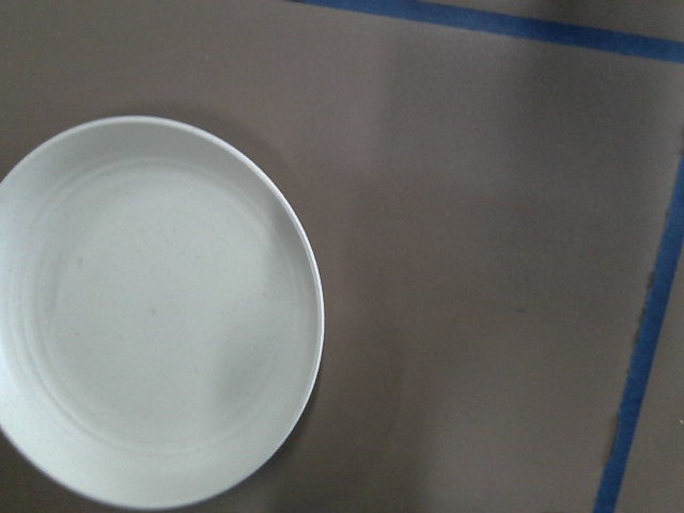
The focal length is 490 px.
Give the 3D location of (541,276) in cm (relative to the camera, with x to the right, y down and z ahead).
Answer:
(10.0, 1.1, 25.1)

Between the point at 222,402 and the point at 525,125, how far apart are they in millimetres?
215

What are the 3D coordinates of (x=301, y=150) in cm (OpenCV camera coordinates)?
(-2.2, -5.6, 26.3)

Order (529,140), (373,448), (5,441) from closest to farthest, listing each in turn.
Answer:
1. (529,140)
2. (373,448)
3. (5,441)

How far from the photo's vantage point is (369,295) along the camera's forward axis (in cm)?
26.3

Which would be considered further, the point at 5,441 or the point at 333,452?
the point at 5,441

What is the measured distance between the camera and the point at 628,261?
245 mm

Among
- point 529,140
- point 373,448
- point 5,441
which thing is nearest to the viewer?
point 529,140

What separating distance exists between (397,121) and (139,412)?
212mm

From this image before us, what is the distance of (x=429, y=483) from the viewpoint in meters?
0.265

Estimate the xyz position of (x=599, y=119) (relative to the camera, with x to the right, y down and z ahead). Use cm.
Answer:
(12.6, -6.7, 24.3)

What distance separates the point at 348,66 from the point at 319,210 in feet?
0.249

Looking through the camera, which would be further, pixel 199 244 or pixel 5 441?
pixel 5 441

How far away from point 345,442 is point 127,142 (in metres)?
0.198

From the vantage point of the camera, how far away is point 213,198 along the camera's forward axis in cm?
26.4

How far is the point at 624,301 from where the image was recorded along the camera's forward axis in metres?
0.246

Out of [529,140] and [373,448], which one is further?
[373,448]

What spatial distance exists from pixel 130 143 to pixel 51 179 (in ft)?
0.149

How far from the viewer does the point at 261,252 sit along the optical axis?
261mm

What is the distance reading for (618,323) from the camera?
0.247 meters

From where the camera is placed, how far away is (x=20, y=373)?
26.8 centimetres

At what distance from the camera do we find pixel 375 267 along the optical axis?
0.262m

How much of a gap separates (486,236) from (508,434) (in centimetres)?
10.4
